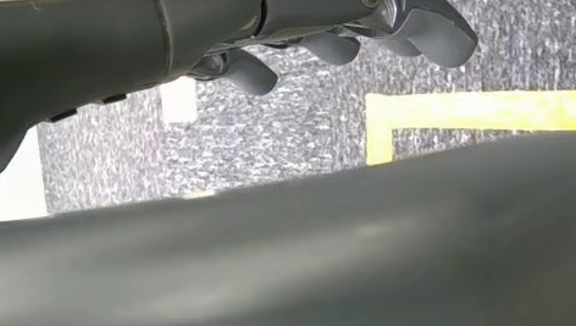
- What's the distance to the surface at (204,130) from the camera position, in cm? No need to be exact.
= 107
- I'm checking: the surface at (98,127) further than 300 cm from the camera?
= nope
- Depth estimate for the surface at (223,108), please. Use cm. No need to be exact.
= 102
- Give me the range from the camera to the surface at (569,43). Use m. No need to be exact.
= 0.56
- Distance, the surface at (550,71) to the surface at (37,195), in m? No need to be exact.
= 1.58
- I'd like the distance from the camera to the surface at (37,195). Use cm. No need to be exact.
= 171
